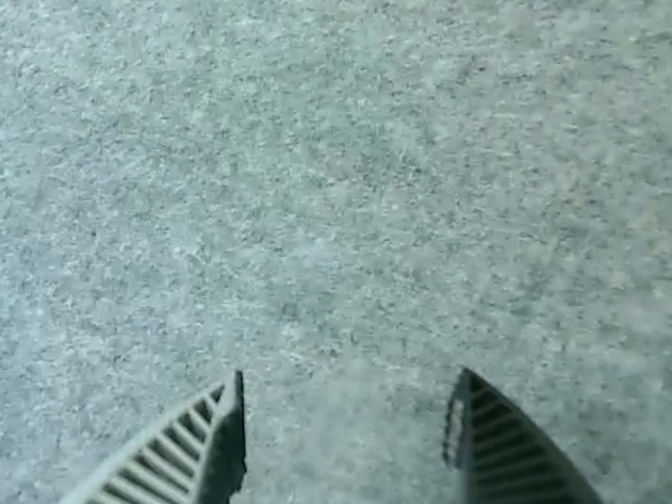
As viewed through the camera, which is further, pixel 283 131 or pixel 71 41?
pixel 71 41

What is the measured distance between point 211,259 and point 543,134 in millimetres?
115

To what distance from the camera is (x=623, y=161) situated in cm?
20.7

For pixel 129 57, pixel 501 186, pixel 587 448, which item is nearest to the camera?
pixel 587 448

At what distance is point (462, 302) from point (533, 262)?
0.024 meters

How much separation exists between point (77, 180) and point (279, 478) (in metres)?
0.136

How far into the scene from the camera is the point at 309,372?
19.4 centimetres

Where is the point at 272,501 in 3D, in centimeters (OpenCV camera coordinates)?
(-1.8, 7.0, 17.9)

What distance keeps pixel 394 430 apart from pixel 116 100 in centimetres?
16.8

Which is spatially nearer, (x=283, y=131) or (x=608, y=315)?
(x=608, y=315)

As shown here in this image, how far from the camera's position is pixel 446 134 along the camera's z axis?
0.732 feet

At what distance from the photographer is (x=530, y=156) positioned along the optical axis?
21.4 centimetres

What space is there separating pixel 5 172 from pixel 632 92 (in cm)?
22.6

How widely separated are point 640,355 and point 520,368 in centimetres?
3.1

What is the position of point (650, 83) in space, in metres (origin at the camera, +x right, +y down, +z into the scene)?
(0.099, -0.053, 0.218)

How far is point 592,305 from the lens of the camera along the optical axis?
0.189m

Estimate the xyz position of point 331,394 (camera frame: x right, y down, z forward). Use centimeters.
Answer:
(-0.1, 4.2, 19.0)

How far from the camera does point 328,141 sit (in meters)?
0.230

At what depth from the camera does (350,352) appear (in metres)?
0.195

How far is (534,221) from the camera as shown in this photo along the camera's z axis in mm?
204

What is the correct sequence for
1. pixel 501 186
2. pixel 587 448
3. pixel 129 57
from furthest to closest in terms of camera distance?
pixel 129 57, pixel 501 186, pixel 587 448

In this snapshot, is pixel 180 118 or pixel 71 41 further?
pixel 71 41

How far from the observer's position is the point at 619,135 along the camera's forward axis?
21.1 cm
